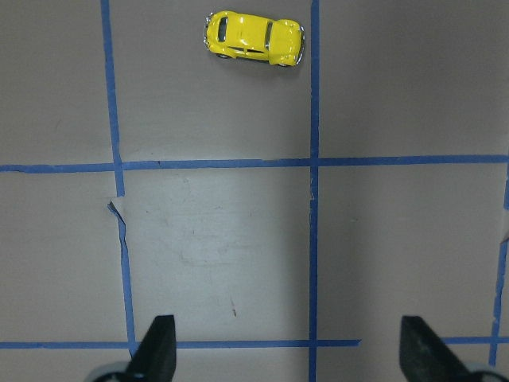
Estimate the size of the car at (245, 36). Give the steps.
Physical size ≈ 11.4 cm
Endpoints: (204, 31), (304, 45)
Size in the image = √((304 − 204)² + (45 − 31)²) = 101 px
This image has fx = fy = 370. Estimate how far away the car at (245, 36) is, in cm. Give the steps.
Distance = focal length × physical size ÷ size in the image = 370 × 11.4 ÷ 101 = 41.8 cm
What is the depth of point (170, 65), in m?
0.44
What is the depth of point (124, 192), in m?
0.46
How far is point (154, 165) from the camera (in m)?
0.46
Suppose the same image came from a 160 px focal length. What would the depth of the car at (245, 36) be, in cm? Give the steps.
Distance = focal length × physical size ÷ size in the image = 160 × 11.4 ÷ 101 = 18.1 cm
